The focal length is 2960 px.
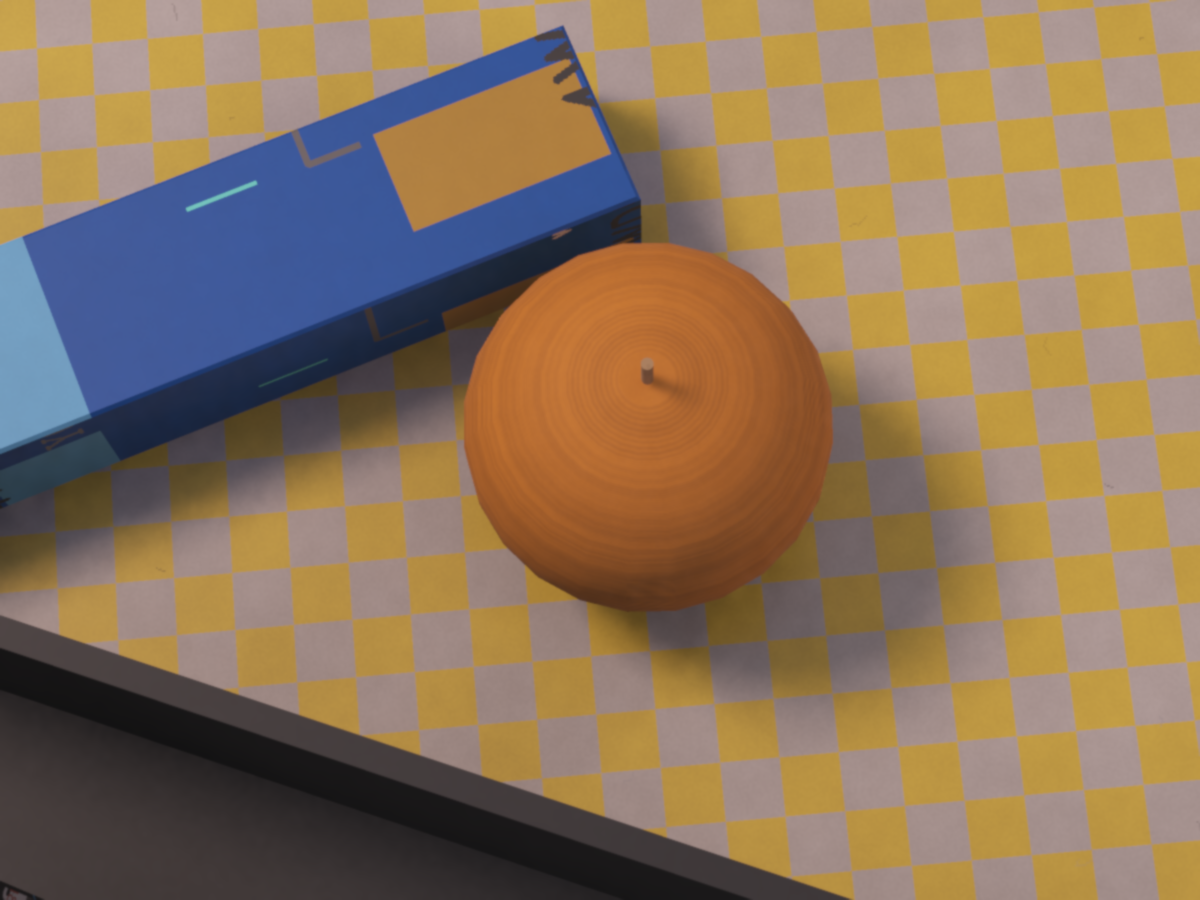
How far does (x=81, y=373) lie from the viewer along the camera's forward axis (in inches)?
24.75

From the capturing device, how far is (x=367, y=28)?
688 millimetres

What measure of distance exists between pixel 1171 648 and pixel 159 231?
23.8 centimetres

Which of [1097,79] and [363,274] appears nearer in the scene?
[363,274]

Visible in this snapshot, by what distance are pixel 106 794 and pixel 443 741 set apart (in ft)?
0.241

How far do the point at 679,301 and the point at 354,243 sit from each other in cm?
8.0

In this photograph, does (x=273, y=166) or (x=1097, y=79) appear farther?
(x=1097, y=79)

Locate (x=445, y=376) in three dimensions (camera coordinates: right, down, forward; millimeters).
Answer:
(-35, -17, 665)

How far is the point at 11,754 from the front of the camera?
641mm

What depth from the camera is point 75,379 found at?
628 mm

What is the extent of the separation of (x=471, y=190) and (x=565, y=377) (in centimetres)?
6.5

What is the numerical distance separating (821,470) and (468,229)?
0.093 metres

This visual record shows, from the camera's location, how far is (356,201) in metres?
0.638

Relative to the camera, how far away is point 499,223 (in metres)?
0.636

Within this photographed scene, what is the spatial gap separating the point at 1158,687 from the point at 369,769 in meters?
0.183

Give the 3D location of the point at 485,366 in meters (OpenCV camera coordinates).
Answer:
(-0.024, -0.017, 0.610)

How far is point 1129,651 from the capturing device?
0.646 m

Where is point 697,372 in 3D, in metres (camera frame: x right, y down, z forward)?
(0.019, -0.015, 0.590)

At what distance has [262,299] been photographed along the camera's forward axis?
0.632m

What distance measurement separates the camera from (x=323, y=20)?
68.9 centimetres
